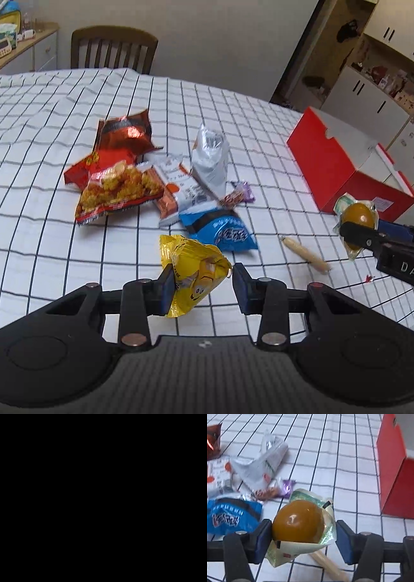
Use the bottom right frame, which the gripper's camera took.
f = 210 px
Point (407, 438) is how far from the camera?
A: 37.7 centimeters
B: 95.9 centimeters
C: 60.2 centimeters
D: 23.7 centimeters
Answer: A: 37.7 centimeters
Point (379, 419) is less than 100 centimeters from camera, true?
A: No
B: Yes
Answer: B: Yes
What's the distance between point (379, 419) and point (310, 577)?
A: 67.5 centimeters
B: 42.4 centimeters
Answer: B: 42.4 centimeters
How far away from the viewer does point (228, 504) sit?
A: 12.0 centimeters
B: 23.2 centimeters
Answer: B: 23.2 centimeters
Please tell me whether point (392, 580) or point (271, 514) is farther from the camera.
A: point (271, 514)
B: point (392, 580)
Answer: A: point (271, 514)
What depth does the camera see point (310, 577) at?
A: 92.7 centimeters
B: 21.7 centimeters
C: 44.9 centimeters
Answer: B: 21.7 centimeters
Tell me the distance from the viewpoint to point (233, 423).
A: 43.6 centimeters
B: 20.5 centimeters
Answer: A: 43.6 centimeters
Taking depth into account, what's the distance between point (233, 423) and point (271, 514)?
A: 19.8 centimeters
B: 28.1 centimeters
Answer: B: 28.1 centimeters
